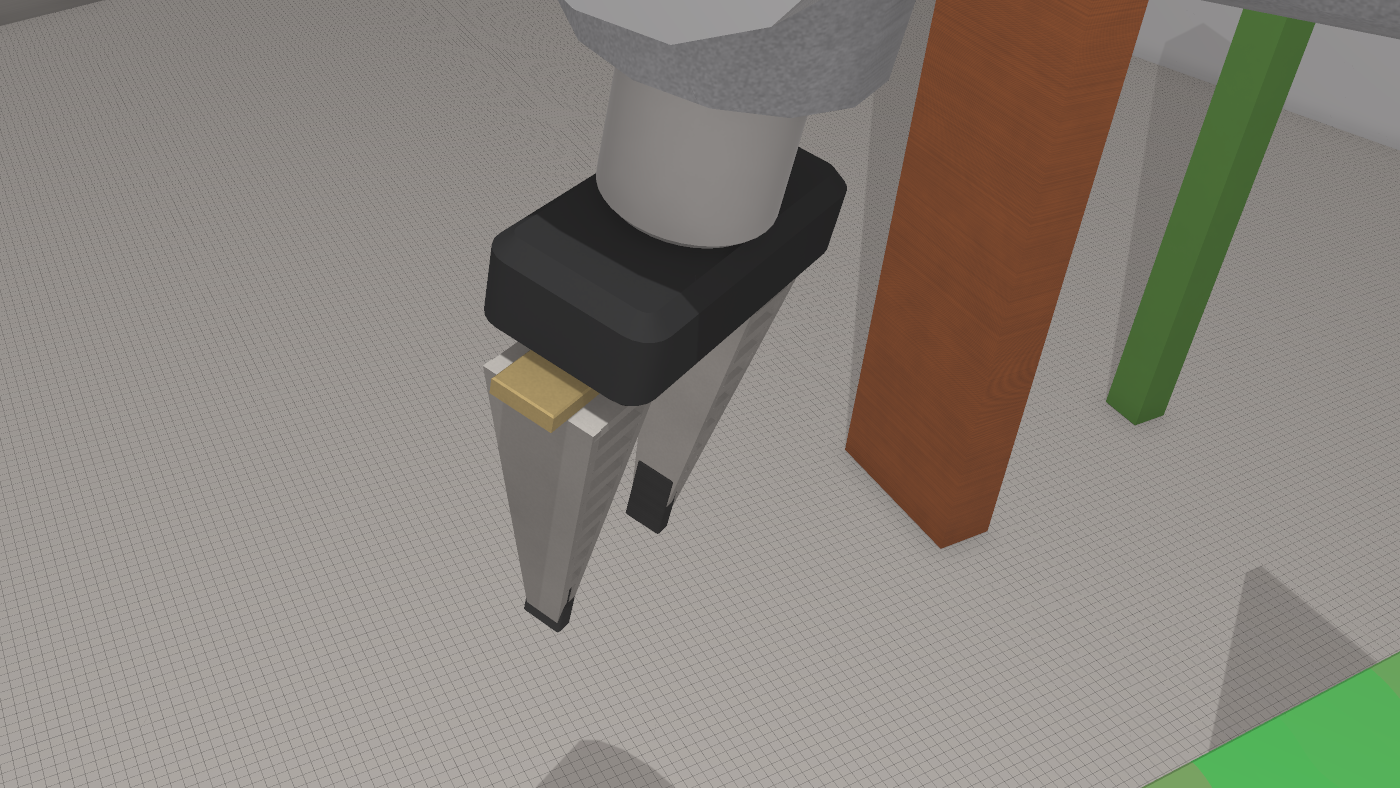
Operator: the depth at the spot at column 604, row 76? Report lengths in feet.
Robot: 10.6
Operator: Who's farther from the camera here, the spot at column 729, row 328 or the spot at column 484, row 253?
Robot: spot at column 484, row 253
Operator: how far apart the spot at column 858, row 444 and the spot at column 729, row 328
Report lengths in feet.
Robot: 5.9
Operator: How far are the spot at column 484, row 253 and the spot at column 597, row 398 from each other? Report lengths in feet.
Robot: 7.4
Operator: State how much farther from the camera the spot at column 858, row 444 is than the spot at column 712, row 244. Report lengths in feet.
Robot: 5.9
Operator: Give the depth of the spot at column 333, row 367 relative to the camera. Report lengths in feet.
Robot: 7.3
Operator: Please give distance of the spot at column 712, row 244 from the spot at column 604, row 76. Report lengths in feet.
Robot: 9.8
